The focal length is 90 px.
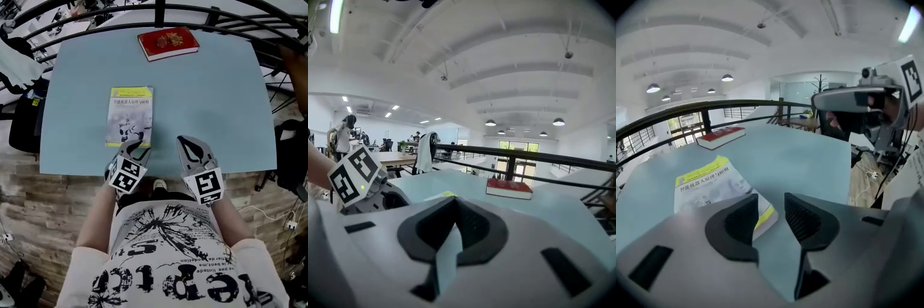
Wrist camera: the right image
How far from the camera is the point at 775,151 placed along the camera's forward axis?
40.7 cm

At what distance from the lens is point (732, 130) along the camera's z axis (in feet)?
1.795

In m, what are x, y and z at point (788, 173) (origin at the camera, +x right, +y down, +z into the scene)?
(0.058, 0.062, 0.280)

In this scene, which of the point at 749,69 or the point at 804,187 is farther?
the point at 749,69

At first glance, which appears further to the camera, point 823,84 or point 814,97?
point 823,84

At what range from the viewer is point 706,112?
666mm

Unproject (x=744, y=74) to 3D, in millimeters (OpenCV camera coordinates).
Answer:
(-1404, -4251, 3804)

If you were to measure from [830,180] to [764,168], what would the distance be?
0.715 ft

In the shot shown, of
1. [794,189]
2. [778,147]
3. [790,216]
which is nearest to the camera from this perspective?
[790,216]

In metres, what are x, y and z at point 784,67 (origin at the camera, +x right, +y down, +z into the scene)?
(0.532, -3.417, 2.719)

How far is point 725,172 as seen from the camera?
25.2 centimetres

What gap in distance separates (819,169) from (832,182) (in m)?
0.064

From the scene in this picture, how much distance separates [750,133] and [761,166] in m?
0.407

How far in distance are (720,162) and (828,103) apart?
320 mm

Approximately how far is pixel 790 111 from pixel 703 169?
1721 millimetres

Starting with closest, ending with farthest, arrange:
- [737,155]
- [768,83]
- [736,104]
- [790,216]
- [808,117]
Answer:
1. [790,216]
2. [737,155]
3. [736,104]
4. [808,117]
5. [768,83]

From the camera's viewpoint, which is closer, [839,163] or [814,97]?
[814,97]

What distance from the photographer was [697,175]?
0.236 meters

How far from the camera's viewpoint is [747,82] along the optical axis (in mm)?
4035

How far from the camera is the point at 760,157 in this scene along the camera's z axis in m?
0.364

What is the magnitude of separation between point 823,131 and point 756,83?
4.609m

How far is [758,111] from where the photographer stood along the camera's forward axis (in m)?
2.910

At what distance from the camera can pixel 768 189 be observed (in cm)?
22.7
